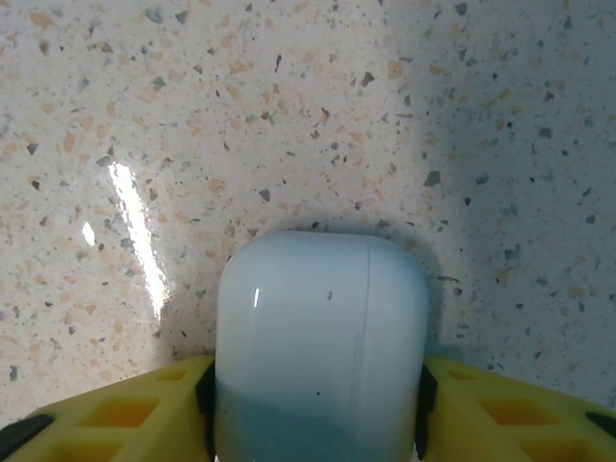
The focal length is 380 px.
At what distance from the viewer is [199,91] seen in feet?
0.28

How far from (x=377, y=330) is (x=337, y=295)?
0.034 ft

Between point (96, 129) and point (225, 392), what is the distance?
0.07 m

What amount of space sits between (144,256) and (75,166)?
0.03 metres

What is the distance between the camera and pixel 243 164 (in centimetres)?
8.8

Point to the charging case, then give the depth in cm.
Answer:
[322,337], 7.3 cm

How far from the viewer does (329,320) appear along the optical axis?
0.07 m

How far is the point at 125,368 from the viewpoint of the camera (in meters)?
0.09

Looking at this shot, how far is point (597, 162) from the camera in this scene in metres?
0.09

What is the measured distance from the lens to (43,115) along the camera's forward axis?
0.09 metres

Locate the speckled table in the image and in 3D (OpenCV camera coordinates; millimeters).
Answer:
(290, 115), at (-4, -27, 87)

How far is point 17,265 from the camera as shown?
0.295 ft

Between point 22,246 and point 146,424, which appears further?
point 22,246

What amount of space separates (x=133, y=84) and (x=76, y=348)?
0.215 feet

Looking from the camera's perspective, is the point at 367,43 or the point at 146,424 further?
the point at 367,43

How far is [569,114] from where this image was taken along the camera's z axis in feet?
0.29

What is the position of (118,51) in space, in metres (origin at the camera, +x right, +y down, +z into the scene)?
(-0.043, -0.042, 0.085)

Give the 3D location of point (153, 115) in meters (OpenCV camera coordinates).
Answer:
(-0.036, -0.028, 0.086)

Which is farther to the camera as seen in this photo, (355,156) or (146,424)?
(355,156)
